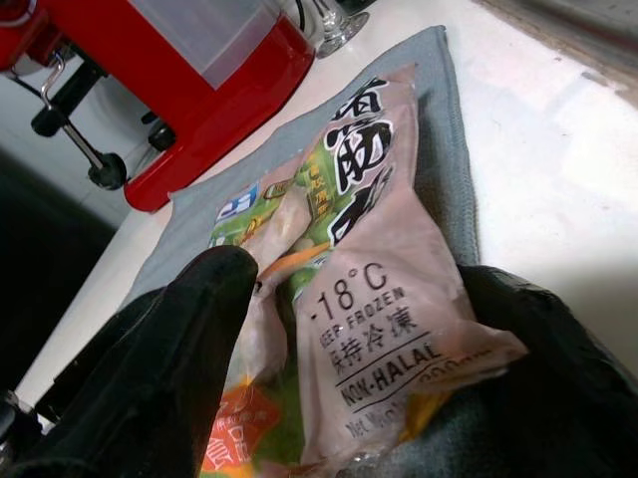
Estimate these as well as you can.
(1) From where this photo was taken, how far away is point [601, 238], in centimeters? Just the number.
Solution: 10.0
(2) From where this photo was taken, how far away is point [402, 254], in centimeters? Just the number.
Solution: 8.4
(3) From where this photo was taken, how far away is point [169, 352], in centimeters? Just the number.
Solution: 6.1
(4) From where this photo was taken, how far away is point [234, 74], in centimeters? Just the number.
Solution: 35.4
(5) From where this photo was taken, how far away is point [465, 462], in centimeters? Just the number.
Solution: 8.1
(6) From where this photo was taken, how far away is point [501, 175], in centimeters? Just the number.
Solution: 13.5
